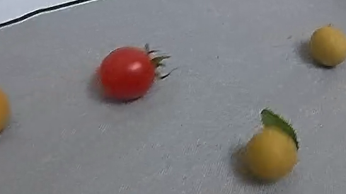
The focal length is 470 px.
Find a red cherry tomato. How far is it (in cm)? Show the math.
Position in the image: (127, 73)
Opposite edges: (97, 67), (155, 81)
Size in pixels = √((155 - 97)² + (81 - 67)²) = 60 px
Actual size ≈ 3.4 cm
Depth = focal length × actual size / size in pixels = 470 × 3.4 / 60 = 26.6 cm
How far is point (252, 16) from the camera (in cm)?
30.9
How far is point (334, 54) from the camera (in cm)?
27.5
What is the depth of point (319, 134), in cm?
25.3
